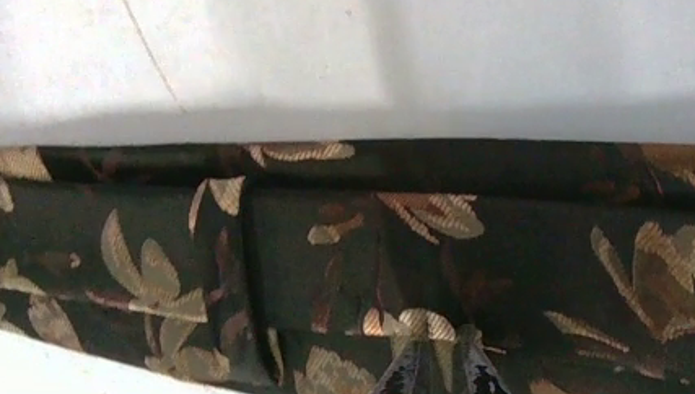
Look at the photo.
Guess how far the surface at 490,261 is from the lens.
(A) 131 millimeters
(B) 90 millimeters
(A)

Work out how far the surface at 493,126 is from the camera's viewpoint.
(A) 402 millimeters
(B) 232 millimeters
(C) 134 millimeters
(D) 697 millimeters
(C)

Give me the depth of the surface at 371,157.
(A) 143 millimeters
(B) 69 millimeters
(A)

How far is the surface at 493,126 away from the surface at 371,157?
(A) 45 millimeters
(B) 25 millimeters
(B)

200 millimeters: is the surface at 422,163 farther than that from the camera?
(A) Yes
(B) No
(B)

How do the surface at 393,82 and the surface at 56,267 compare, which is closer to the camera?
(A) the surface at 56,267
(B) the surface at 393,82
(B)

